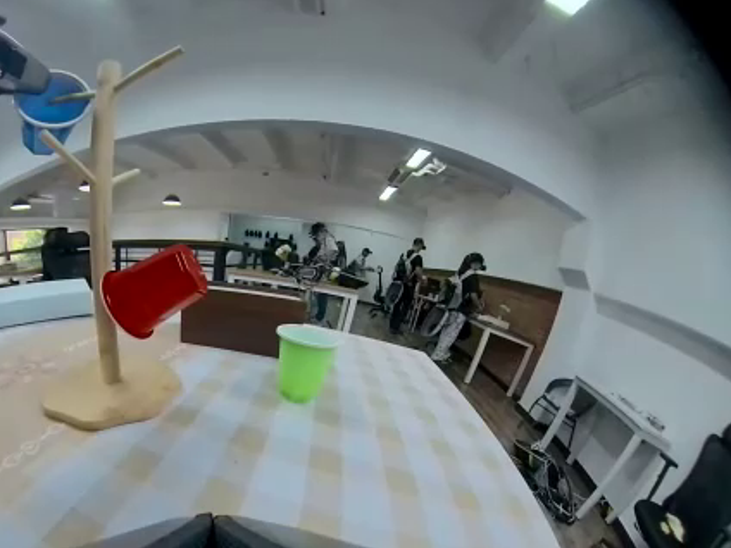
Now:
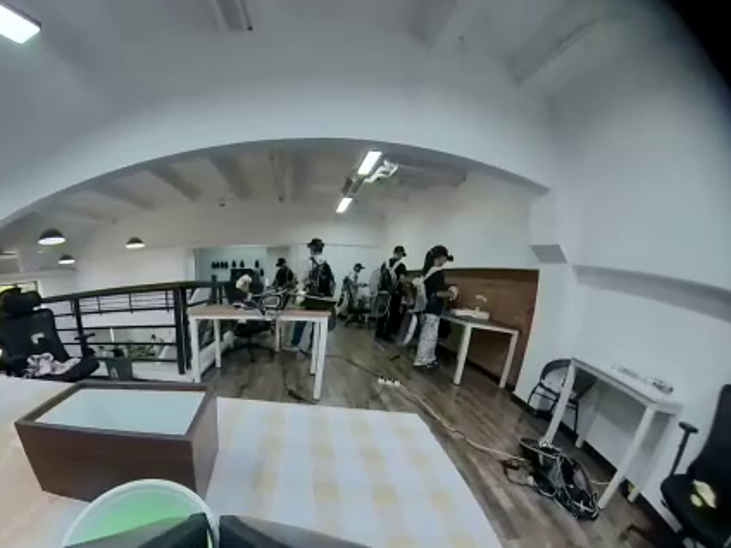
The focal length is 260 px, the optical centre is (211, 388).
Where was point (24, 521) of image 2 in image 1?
[177, 354]
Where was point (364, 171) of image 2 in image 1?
[412, 165]
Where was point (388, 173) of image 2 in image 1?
[436, 171]
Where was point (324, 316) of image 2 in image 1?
[355, 294]
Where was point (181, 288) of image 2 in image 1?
[223, 248]
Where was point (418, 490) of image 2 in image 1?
[421, 377]
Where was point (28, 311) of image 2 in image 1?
[73, 250]
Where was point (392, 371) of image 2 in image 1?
hidden
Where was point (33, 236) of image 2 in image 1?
[72, 183]
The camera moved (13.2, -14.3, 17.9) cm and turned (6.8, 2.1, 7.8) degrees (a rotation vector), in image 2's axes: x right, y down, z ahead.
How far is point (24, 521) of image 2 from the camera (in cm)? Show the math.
Match in image 1: (177, 354)
Lens distortion: too large to triangulate
Estimated depth ≈ 23.2 cm
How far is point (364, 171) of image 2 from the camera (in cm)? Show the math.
Match in image 1: (412, 165)
Lens distortion: too large to triangulate
Estimated depth ≈ 310.6 cm
